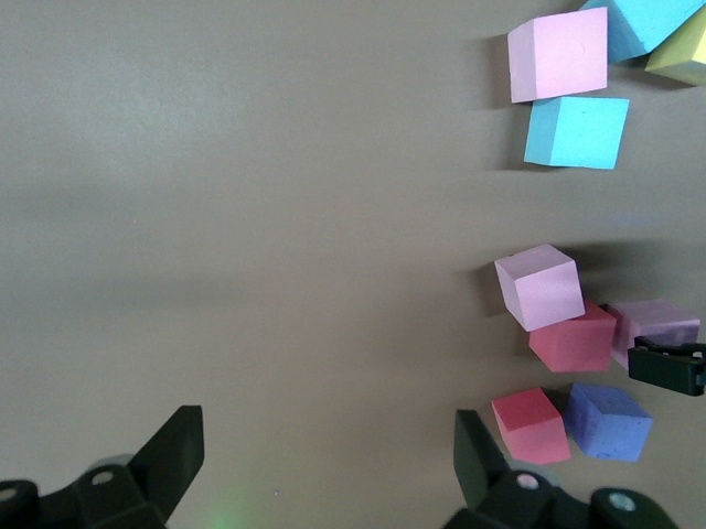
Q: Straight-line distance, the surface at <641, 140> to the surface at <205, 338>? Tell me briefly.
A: I get 514 millimeters.
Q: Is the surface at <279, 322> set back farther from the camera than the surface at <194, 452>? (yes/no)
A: Yes
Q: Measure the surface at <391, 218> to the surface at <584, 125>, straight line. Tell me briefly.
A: Looks like 196 millimeters.
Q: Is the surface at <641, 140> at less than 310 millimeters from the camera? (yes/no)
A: No
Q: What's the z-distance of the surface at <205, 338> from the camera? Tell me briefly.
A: Roughly 493 millimeters.
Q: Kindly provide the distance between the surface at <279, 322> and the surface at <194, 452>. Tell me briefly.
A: It's about 343 millimeters.
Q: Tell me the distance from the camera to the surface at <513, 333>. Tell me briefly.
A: Around 495 millimeters.
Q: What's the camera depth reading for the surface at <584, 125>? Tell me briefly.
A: Around 369 millimeters.
